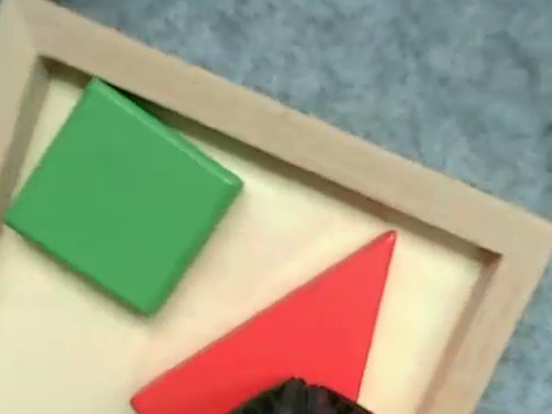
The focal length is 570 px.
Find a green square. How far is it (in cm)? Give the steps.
Pixel: (123, 199)
Opposite edges: (48, 148), (199, 249)
Apparent span = √((199 − 48)² + (249 − 148)²) = 182 px
True span ≈ 3.5 cm
Depth = focal length × true span / apparent span = 570 × 3.5 / 182 = 11.0 cm
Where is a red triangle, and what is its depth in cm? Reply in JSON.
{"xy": [312, 336], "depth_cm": 12.1}
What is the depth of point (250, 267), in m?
0.13
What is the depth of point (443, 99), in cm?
12.4
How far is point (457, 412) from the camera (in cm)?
12.7
